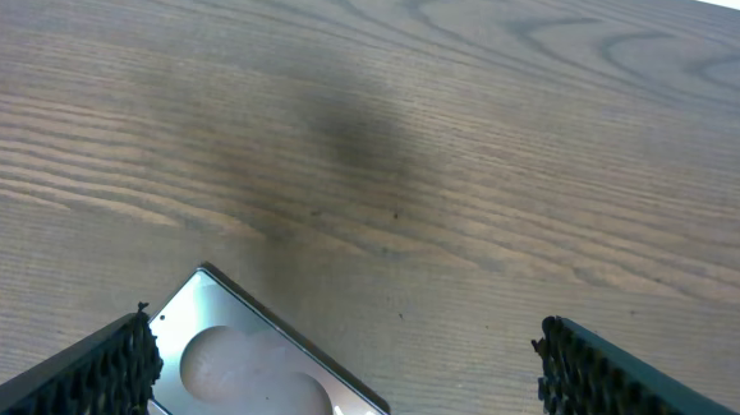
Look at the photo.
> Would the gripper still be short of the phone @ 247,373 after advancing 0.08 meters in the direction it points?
yes
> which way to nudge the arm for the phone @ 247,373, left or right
left
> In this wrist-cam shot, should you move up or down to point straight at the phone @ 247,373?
down
